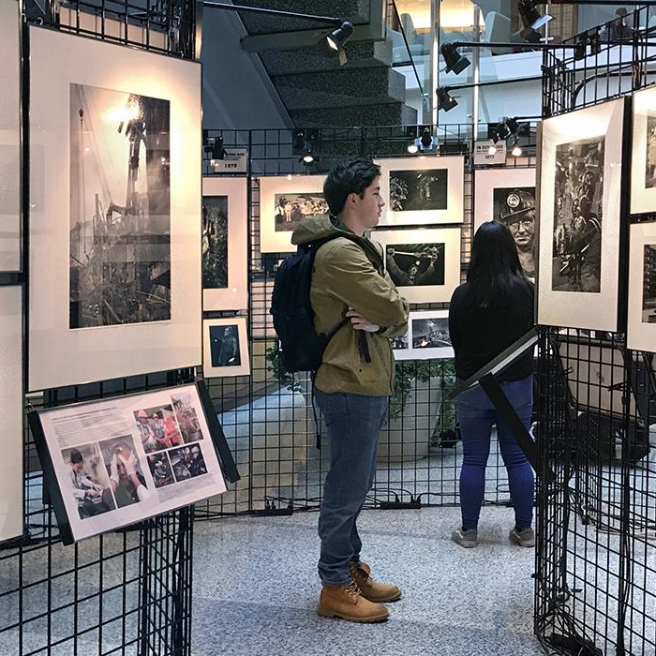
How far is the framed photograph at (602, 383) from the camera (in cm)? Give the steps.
Edges: (597, 342), (597, 413)
Real span ≈ 23.2 cm
Span in the image = 413 − 342 = 71 px
Focal length ≈ 840 px
Distance = focal length × real span / span in the image = 840 × 23.2 / 71 = 274.5 cm
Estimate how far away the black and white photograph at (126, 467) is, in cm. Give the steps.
Edges: (116, 437), (134, 504)
Real span ≈ 16.9 cm
Span in the image = √((134 − 116)² + (504 − 437)²) = 69 px
Distance = focal length × real span / span in the image = 840 × 16.9 / 69 = 205.7 cm
